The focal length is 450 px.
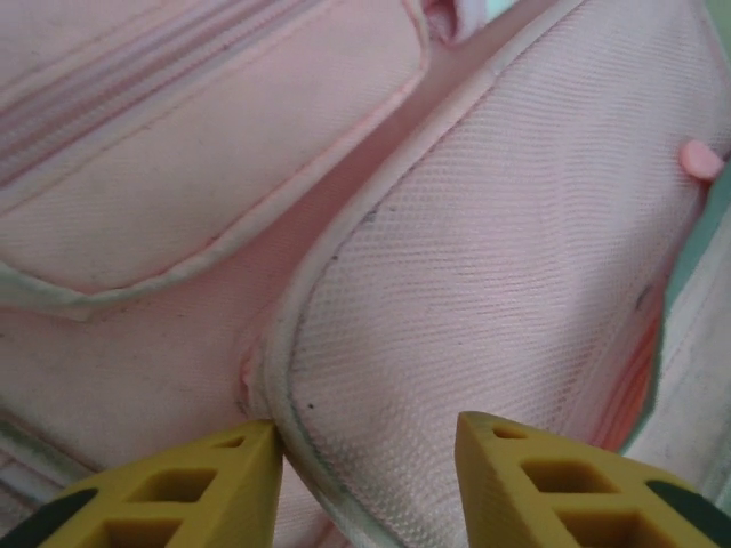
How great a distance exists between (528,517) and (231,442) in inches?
2.01

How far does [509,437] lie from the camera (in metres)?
0.08

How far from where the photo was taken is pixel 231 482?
0.217 ft

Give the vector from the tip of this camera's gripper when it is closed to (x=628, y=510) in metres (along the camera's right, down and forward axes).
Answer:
(0.034, -0.003, -0.036)

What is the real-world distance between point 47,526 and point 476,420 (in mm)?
69

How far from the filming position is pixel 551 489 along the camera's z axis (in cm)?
7.4

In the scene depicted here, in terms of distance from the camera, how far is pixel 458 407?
4.77 inches

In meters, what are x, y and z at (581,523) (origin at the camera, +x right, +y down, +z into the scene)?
(0.030, 0.034, 0.059)

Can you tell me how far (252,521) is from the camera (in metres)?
0.07

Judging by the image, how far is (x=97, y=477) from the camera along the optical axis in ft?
0.22

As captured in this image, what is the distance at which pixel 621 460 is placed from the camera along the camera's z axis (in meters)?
0.07

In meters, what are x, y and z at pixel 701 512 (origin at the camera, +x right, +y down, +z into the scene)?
(0.044, 0.031, 0.057)

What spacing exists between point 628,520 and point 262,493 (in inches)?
2.24

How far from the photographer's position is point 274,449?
0.09 m

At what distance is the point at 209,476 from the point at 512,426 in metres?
0.05

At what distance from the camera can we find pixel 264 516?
0.08 meters

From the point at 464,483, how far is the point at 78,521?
0.214ft

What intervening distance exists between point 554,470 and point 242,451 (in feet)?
0.17

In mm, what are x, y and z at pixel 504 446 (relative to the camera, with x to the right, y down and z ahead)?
(24, 29, 74)
